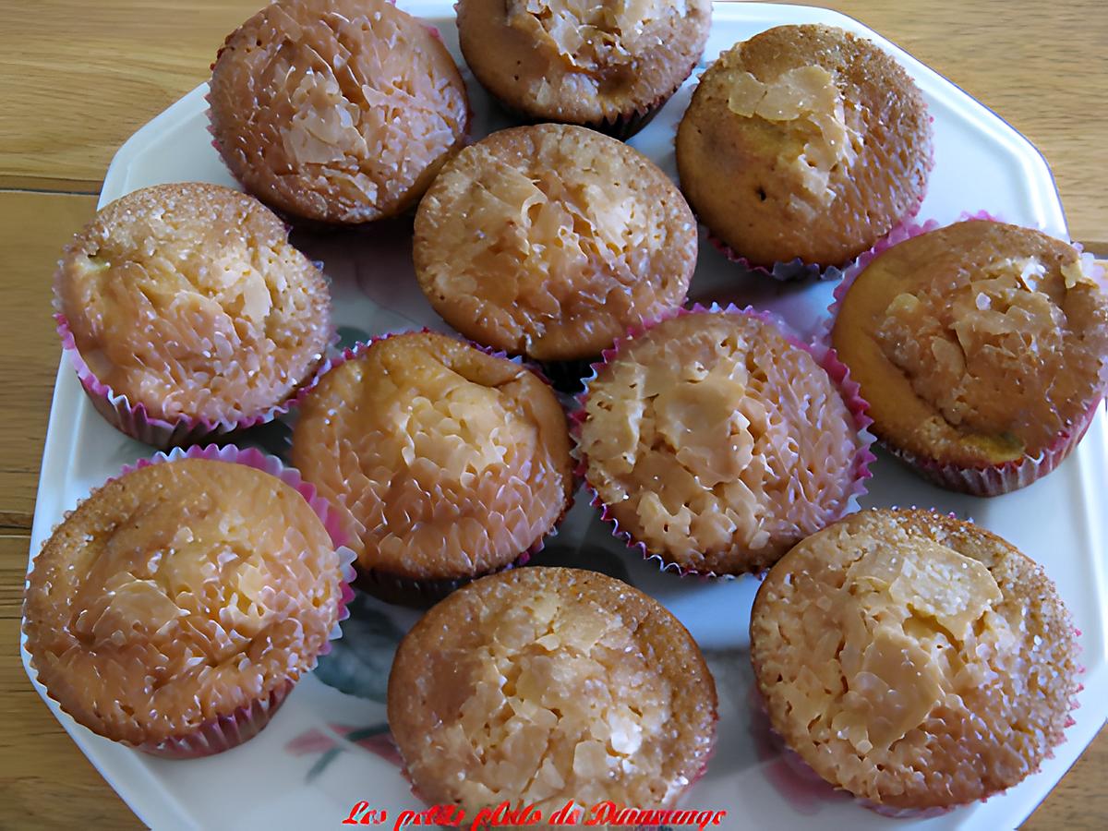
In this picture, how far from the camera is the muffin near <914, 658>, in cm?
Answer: 30.1 centimetres.
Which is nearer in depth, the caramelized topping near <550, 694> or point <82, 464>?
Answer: The caramelized topping near <550, 694>.
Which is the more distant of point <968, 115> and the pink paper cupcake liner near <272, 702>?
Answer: Point <968, 115>.
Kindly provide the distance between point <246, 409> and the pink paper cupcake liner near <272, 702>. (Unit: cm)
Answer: 6.8 centimetres.
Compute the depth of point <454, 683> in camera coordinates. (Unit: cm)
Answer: 30.9 centimetres.
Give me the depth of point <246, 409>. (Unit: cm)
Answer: 34.4 centimetres.
